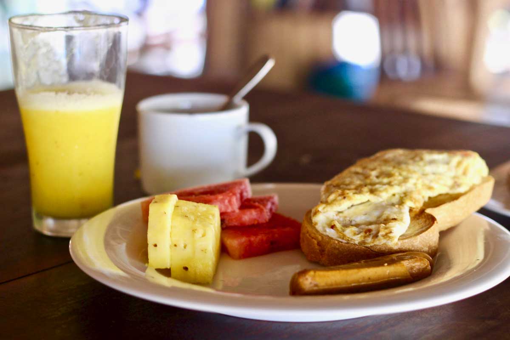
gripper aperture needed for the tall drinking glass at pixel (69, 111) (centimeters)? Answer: The tall drinking glass at pixel (69, 111) is roughly 6.4 centimeters across.
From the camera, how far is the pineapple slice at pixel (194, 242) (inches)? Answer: Looking through the camera, the pineapple slice at pixel (194, 242) is about 19.8 inches away.
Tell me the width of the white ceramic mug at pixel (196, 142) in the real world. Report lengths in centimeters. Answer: From the image, the width of the white ceramic mug at pixel (196, 142) is estimated at 6.7 centimeters.
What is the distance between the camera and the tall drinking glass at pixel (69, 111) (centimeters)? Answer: The depth of the tall drinking glass at pixel (69, 111) is 57.9 centimeters.
